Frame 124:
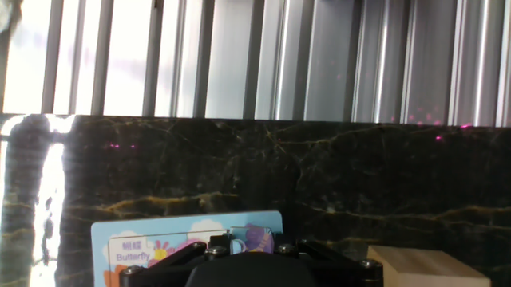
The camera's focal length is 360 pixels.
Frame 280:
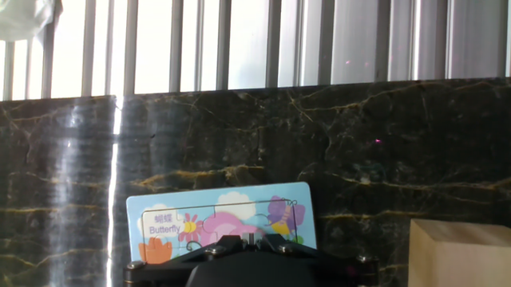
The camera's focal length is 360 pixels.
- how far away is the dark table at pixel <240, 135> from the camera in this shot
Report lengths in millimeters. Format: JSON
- {"result_mm": 279}
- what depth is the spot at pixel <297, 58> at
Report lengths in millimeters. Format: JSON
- {"result_mm": 273}
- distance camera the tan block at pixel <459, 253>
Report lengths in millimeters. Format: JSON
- {"result_mm": 191}
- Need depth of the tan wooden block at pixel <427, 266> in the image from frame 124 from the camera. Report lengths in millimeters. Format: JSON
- {"result_mm": 239}
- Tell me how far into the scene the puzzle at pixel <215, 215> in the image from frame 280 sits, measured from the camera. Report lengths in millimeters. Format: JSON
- {"result_mm": 277}
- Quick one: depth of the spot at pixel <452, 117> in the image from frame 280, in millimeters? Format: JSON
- {"result_mm": 249}
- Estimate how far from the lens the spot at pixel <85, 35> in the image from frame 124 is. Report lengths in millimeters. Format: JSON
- {"result_mm": 285}
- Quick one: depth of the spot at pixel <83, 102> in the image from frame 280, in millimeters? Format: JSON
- {"result_mm": 307}
